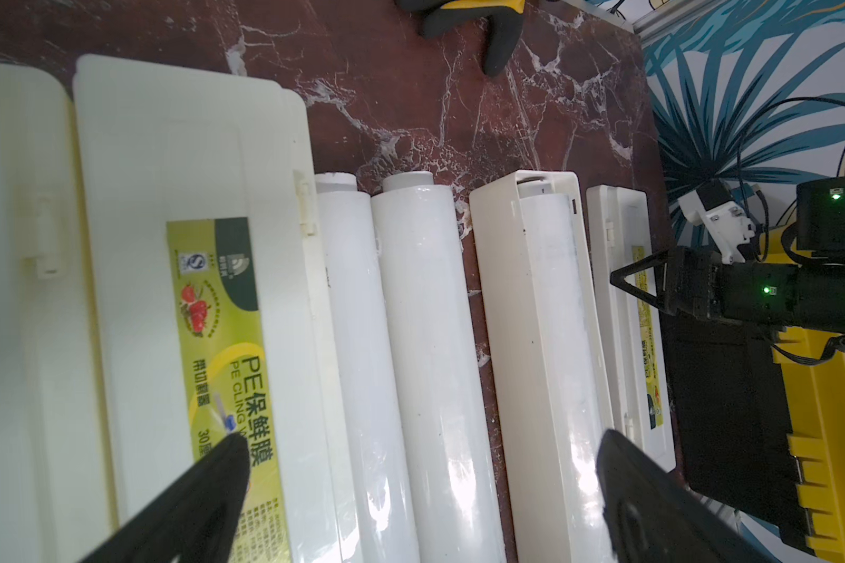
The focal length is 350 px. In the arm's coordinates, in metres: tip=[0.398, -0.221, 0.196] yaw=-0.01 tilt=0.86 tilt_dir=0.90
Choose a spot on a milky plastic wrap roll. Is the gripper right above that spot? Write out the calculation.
Milky plastic wrap roll: pixel (456, 508)
Going straight down, the gripper lands at: (314, 390)
Error right in the picture ≈ 0.115 m
Error up in the picture ≈ -0.092 m
Picture right, in the arm's axes = (cos(yaw), sin(yaw)) = (cos(-0.01), sin(-0.01)) = (1.000, -0.010)
Picture up, in the arm's axes = (-sin(yaw), cos(yaw)) = (0.010, 1.000)
Move = error right × picture right + error up × picture up = 0.115 × (1.000, -0.010) + (-0.092) × (0.010, 1.000) = (0.114, -0.093) m
Target = tip + move = (0.398, -0.221) + (0.114, -0.093) = (0.512, -0.314) m
Length of the move = √(0.114² + (-0.093)²) = 0.147 m
Lined up (within 0.02 m)? 0.147 ≥ 0.02, so no
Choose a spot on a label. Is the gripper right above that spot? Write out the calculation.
Label: pixel (210, 245)
Going straight down, the gripper lands at: (314, 390)
Error right in the picture ≈ -0.047 m
Error up in the picture ≈ 0.060 m
Picture right, in the arm's axes = (cos(yaw), sin(yaw)) = (cos(-0.01), sin(-0.01)) = (1.000, -0.010)
Picture up, in the arm's axes = (-sin(yaw), cos(yaw)) = (0.010, 1.000)
Move = error right × picture right + error up × picture up = -0.047 × (1.000, -0.010) + 0.060 × (0.010, 1.000) = (-0.046, 0.060) m
Target = tip + move = (0.398, -0.221) + (-0.046, 0.060) = (0.352, -0.161) m
Length of the move = √((-0.046)² + 0.060²) = 0.076 m
Lined up (within 0.02 m)? 0.076 ≥ 0.02, so no
